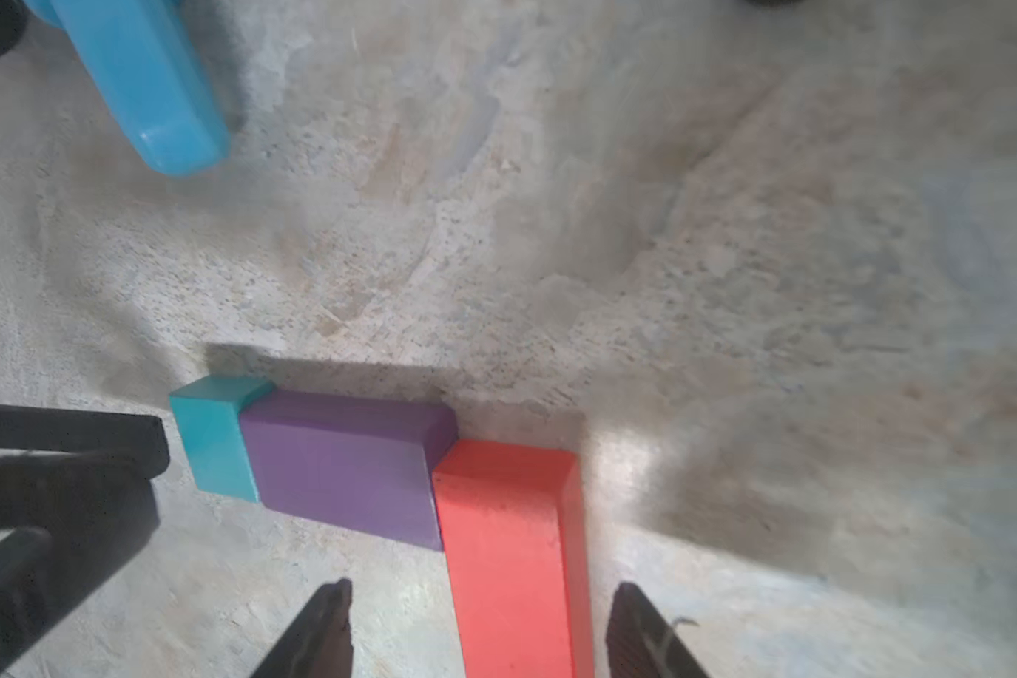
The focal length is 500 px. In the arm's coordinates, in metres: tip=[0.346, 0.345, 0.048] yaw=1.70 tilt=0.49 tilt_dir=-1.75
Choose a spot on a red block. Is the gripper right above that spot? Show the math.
Red block: at (509, 527)
Going straight down, the gripper lands at: (508, 552)
Gap right in the picture ≈ 0.000 m
Gap up in the picture ≈ 0.006 m
Picture right, in the arm's axes = (cos(yaw), sin(yaw)) = (cos(1.70), sin(1.70)) = (-0.129, 0.992)
Picture up, in the arm's axes = (-sin(yaw), cos(yaw)) = (-0.992, -0.129)
Move = gap right × picture right + gap up × picture up = 0.000 × (-0.129, 0.992) + 0.006 × (-0.992, -0.129) = (-0.006, -0.001) m
New position = tip + move = (0.346, 0.345) + (-0.006, -0.001) = (0.340, 0.344) m
Distance to move = √((-0.006)² + (-0.001)²) = 0.006 m
Lined up (within 0.02 m)? 0.006 < 0.02, so yes
